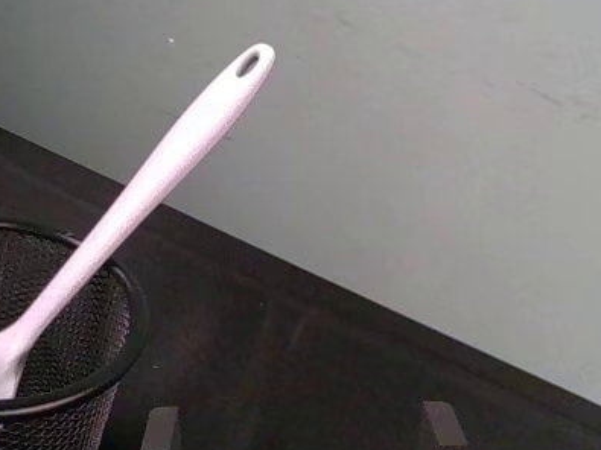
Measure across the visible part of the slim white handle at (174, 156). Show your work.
Actual size: about 13.6 cm
Edges: (10, 341), (271, 48)
Size in the image = sqrt((271 - 10)^2 + (341 - 48)^2) = 392 px
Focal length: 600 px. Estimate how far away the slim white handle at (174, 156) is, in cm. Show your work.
Depth = focal length * actual size / size in the image = 600 * 13.6 / 392 = 20.8 cm
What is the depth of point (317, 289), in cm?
41.7
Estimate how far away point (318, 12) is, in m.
0.67
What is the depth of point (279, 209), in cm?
77.4
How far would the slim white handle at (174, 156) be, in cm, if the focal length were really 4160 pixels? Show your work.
Depth = focal length * actual size / size in the image = 4160 * 13.6 / 392 = 144.3 cm
